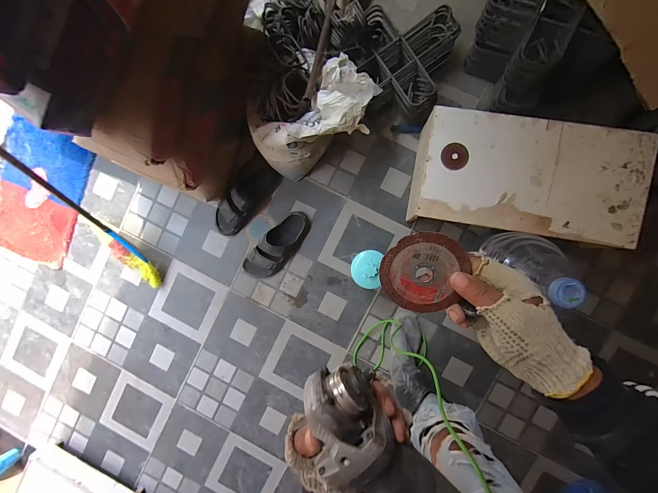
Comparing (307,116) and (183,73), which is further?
(307,116)

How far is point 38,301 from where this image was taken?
4.201 feet

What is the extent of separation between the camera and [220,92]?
83.1 cm

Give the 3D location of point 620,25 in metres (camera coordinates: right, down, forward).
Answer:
(0.813, -0.615, 0.817)

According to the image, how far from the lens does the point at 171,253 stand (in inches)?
46.54

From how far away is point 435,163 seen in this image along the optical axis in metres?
0.856

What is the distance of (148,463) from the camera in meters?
1.236

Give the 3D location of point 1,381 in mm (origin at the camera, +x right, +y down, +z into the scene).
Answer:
(-1513, 623, 1356)

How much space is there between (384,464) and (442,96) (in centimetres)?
113.7

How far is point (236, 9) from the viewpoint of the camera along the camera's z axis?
0.766m

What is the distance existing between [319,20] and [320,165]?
453 mm

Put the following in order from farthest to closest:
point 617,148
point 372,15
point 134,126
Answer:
point 372,15
point 617,148
point 134,126

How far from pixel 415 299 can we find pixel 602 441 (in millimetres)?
193

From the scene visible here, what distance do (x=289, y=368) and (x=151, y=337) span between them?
0.593 meters

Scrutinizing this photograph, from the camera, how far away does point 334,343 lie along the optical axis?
111.3 centimetres

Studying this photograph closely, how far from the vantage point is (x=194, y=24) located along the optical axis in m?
0.675

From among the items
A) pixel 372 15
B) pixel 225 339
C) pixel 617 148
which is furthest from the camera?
pixel 225 339

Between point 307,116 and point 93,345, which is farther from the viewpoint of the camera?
point 93,345

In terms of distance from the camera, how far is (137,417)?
4.061 feet

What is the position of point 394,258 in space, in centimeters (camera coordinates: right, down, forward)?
(6.7, 1.3, 30.4)

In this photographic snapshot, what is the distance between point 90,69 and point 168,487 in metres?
1.539

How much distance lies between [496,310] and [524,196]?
73.3 centimetres

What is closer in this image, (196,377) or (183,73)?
(183,73)
